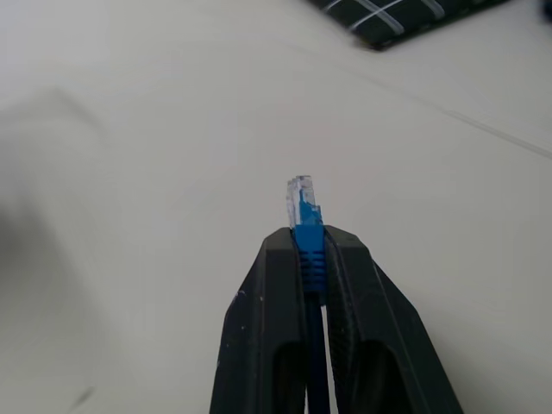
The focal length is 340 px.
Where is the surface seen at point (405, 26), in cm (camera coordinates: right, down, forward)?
(10.0, -13.6, 25.0)

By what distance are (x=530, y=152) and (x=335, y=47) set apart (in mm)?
150

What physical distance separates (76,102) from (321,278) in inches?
10.52

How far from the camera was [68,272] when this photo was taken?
0.562 feet

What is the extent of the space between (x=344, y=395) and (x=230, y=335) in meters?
0.025

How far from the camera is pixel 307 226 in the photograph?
0.293 ft

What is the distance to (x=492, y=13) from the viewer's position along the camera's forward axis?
0.842 feet

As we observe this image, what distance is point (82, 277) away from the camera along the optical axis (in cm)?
16.9

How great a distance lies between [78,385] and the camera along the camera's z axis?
5.31 inches

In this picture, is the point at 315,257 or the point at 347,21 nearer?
the point at 315,257

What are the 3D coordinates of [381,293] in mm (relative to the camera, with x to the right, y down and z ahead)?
(22, 17, 67)

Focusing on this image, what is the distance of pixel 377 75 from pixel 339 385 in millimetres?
212

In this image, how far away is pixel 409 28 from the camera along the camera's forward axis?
0.818 feet

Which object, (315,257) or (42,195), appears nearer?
(315,257)

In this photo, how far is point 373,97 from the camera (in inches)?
8.49

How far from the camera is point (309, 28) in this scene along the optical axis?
27.9 centimetres

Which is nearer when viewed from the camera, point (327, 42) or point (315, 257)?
point (315, 257)

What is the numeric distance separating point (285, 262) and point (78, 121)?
0.791ft

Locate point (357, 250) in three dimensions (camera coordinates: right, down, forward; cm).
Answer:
(2.0, 1.0, 7.8)

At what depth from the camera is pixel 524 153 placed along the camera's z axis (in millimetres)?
178
